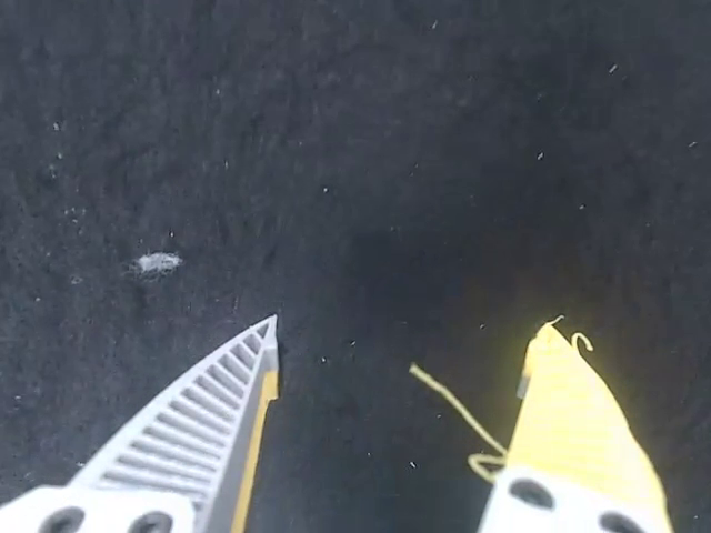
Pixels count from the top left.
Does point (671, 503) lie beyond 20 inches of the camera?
Nope.
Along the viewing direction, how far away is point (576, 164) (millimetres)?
About 194 millimetres.
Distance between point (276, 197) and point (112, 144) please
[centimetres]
I'd say 5.8 centimetres.
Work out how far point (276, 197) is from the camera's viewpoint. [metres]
Depth: 0.179 metres.
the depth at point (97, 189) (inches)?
It's roughly 6.9 inches from the lens.
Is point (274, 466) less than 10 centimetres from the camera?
Nope.
